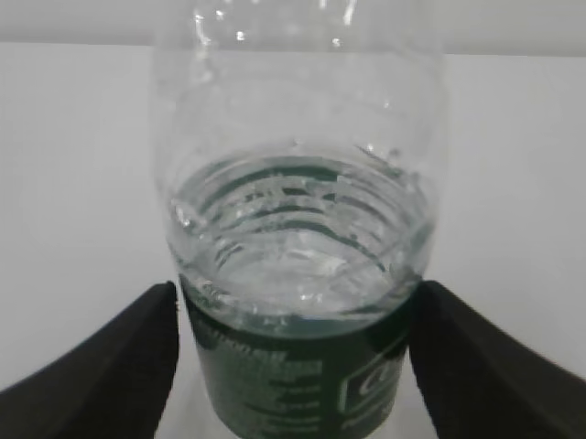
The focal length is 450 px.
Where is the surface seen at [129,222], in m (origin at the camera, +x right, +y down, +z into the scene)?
(-0.085, 0.010, 0.231)

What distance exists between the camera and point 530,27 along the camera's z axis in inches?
15.78

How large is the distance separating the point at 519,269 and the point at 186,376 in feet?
0.488

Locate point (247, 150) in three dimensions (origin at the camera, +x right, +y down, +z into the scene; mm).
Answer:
(-30, -33, 283)

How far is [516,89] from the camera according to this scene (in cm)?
33.2

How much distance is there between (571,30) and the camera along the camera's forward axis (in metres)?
0.402

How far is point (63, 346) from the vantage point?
0.178 metres

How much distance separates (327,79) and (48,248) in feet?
0.762

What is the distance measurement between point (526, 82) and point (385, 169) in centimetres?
15.9

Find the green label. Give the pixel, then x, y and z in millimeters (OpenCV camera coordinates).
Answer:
[295,370], at (0, 35, 94)

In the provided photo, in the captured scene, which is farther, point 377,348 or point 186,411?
point 186,411

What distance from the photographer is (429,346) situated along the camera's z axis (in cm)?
10.6

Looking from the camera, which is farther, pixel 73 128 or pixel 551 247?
pixel 73 128

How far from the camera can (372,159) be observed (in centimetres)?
27.2

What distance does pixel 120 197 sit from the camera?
24.8cm

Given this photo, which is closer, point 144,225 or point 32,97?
point 144,225

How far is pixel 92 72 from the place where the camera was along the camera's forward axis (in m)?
0.369

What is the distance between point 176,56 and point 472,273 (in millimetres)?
307
